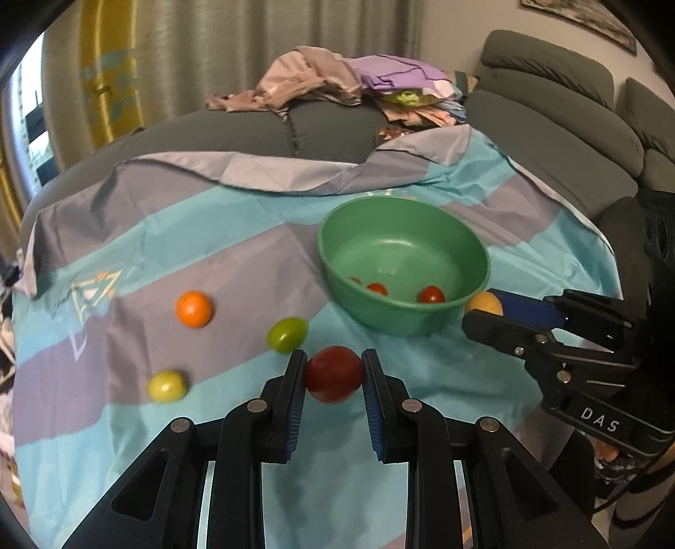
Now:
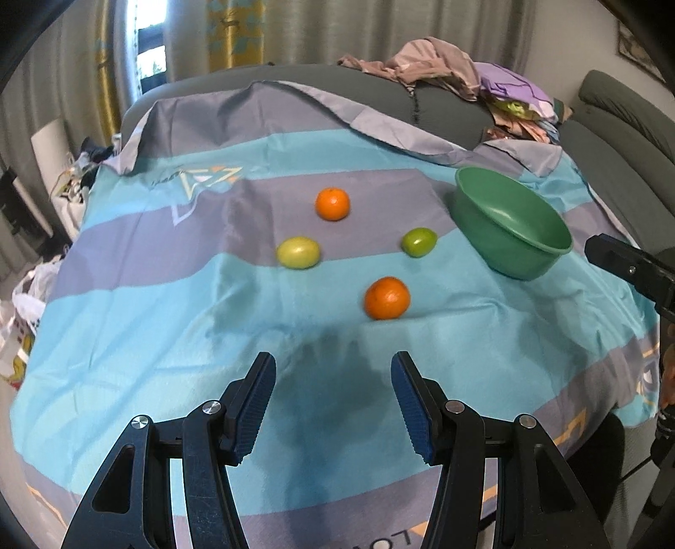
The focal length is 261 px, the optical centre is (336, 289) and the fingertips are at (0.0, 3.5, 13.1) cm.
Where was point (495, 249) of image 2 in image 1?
[378, 318]
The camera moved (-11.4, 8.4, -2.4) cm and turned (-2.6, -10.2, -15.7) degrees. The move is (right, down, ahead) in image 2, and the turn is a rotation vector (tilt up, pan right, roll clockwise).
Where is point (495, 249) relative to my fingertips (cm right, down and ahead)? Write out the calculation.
In image 1: (378, 318)
Lens distortion: too large to triangulate
Estimated depth ≈ 27.2 cm
Right of the camera ≈ 19.4 cm
Down from the camera ≈ -4.9 cm
From the fingertips = (right, down, depth) − fingertips = (19.4, -4.9, 27.2) − (0.0, 3.5, 13.1) = (19.4, -8.4, 14.1) cm
Between the fingers? no
